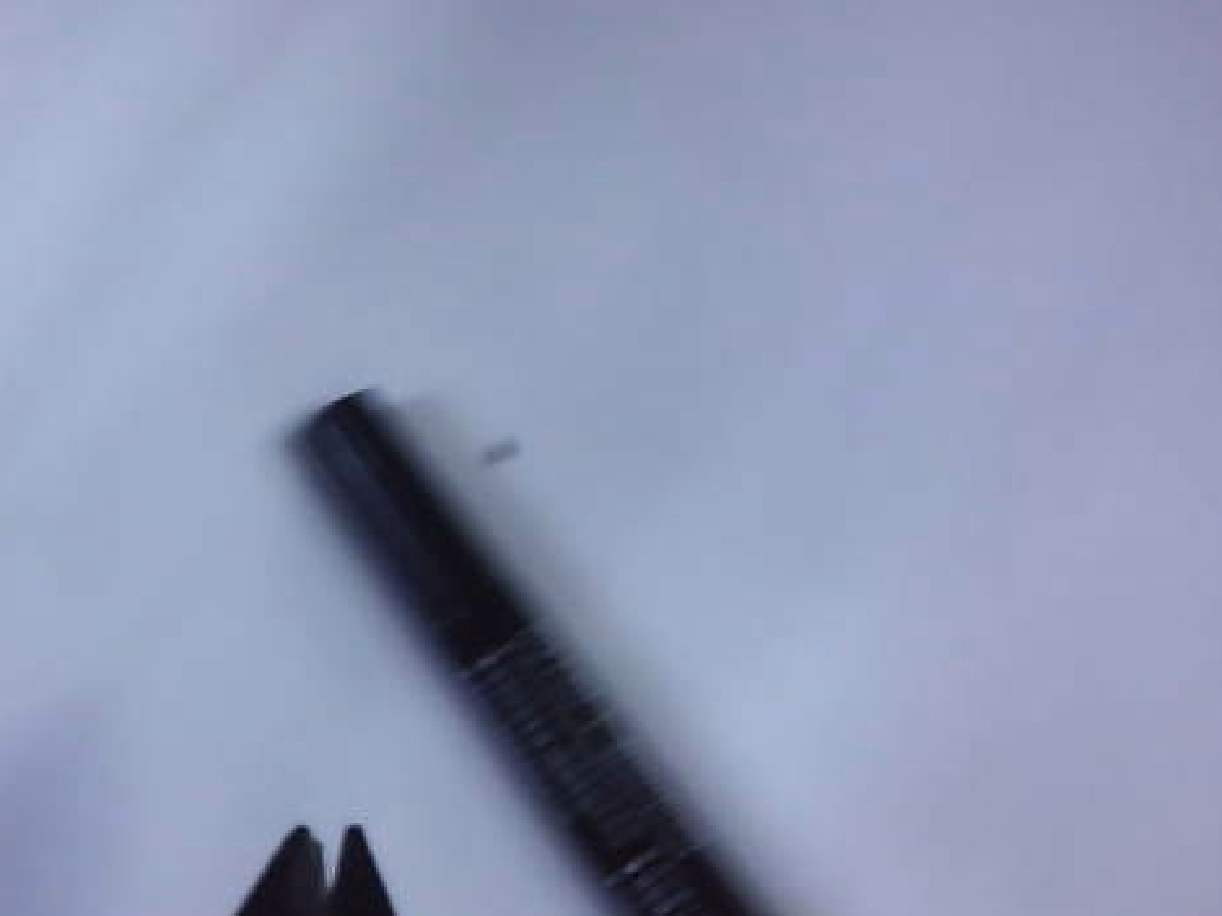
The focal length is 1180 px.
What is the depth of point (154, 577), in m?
0.19
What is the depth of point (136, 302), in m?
0.20
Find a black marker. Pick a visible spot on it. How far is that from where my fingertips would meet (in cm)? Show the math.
Where the fingertips would meet: at (335, 844), depth ≈ 9.6 cm
Black marker: at (686, 914), depth ≈ 15.9 cm
Forward = object depth - fingertip depth = 15.9 - 9.6 = 6.3 cm
Right of the fingertips ≈ 4.1 cm
Down from the fingertips ≈ 3.4 cm
Total distance = √(forward² + right² + down²) = √(6.3² + 4.1² + 3.4²) = 8.2 cm
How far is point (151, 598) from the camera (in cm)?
18.7
